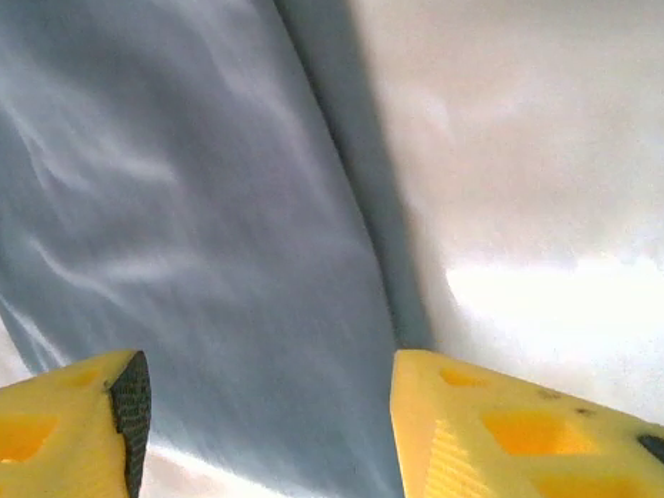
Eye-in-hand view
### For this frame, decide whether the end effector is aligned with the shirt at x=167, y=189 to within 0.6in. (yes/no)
no

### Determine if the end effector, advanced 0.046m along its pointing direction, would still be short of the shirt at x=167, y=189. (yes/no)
yes

